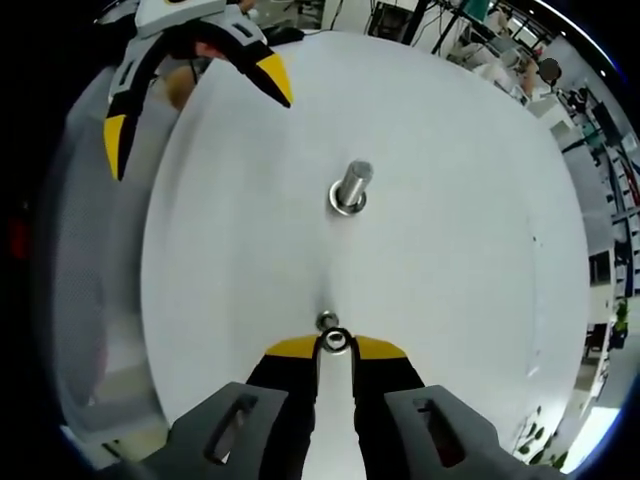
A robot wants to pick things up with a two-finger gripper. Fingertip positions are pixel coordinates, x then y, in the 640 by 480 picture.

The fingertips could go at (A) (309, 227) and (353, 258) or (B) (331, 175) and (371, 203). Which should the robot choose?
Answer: B

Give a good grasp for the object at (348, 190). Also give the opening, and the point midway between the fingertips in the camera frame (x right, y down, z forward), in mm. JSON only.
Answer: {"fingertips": [[329, 178], [372, 200]], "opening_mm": 41, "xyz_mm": [20, -46, 173]}

